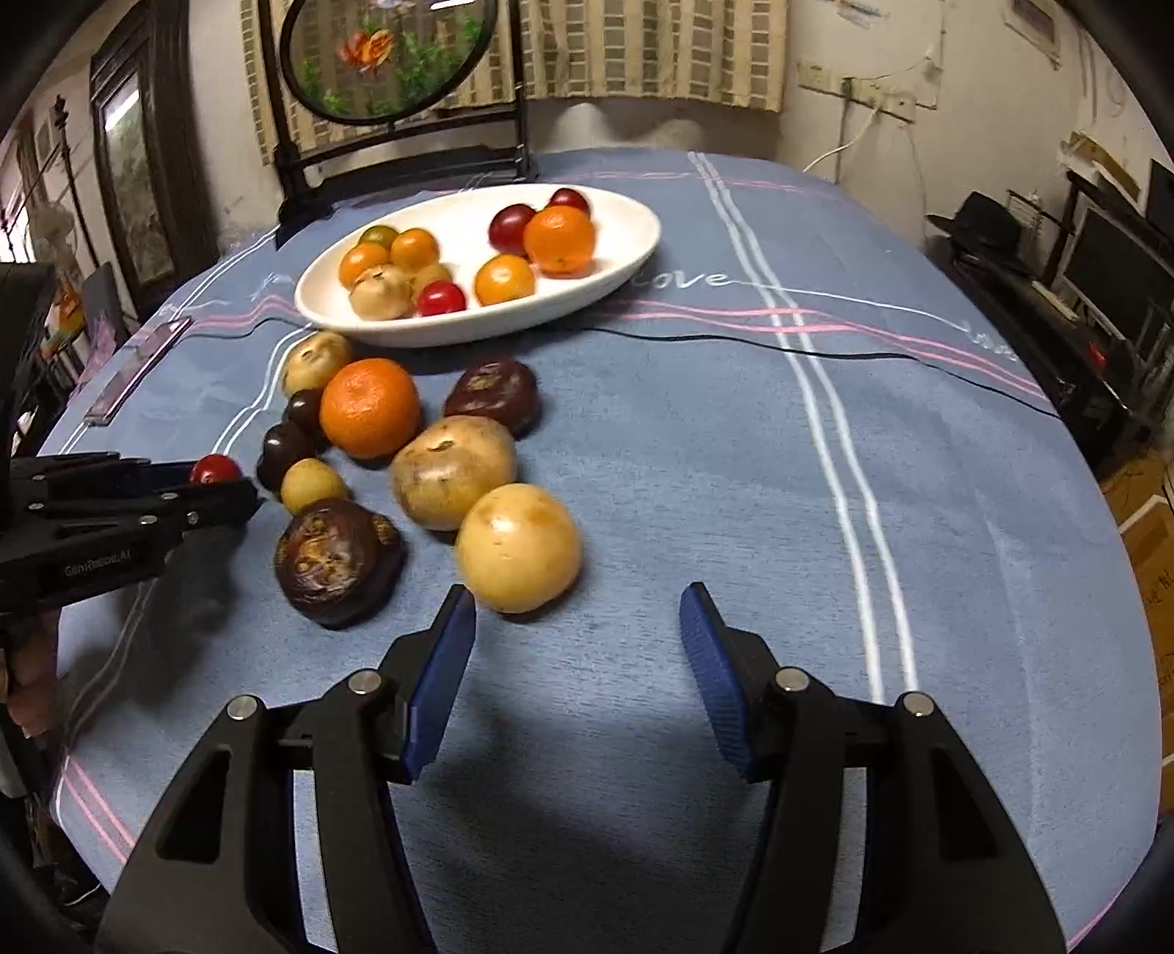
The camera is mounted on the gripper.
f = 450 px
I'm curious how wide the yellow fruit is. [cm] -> 3.6 cm.
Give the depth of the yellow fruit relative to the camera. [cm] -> 11.7 cm.
